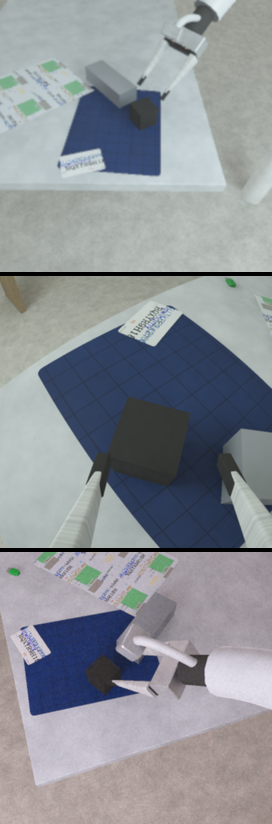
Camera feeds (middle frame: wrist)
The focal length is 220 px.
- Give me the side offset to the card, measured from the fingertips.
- Left 0.3 inches.
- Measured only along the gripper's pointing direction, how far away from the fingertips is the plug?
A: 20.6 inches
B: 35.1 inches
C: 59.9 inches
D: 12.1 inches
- D
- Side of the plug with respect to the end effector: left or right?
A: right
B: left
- A
